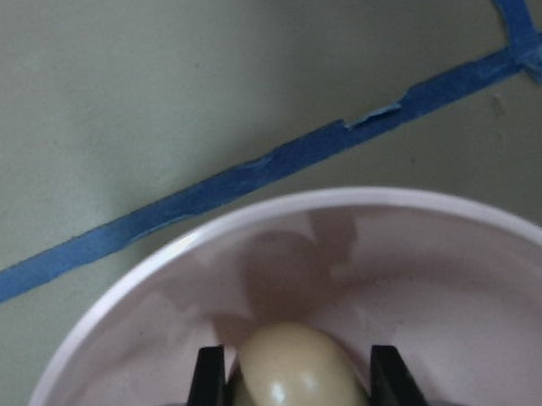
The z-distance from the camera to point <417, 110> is seven inches.
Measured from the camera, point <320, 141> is seven inches away.
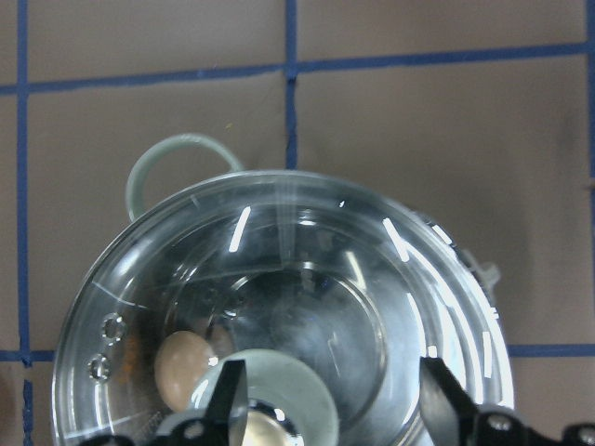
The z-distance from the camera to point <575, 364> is thirteen inches.
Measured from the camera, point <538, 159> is fourteen inches away.
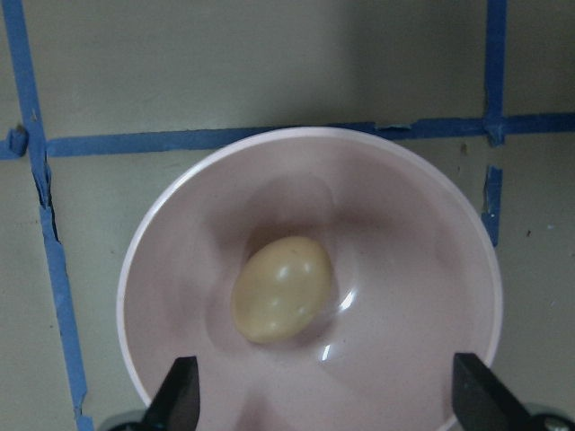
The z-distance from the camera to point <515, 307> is nine inches.
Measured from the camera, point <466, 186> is nine inches away.
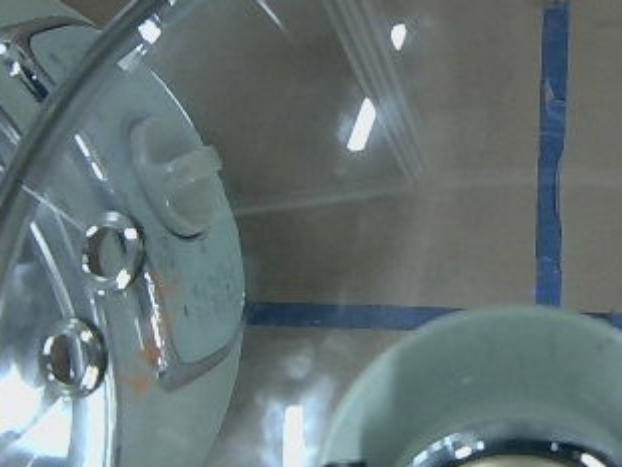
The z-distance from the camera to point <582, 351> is six inches.
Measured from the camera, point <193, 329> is eleven inches away.
